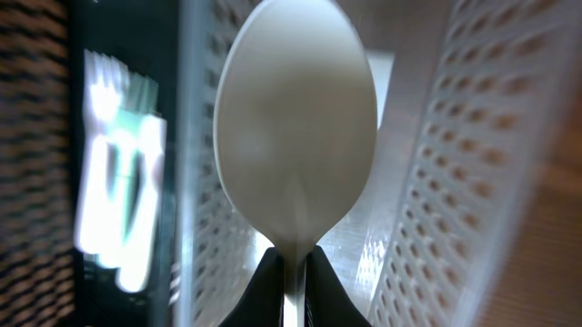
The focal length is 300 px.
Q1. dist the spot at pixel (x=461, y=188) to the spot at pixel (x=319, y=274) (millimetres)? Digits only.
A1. 157

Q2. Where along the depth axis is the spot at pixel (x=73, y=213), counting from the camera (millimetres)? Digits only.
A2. 223

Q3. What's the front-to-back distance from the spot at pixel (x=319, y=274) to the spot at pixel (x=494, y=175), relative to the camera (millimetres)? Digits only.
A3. 112

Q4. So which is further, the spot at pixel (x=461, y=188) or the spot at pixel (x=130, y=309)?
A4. spot at pixel (x=130, y=309)

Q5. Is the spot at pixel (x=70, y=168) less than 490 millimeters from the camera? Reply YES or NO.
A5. YES

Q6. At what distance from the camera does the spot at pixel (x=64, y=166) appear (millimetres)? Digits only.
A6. 206

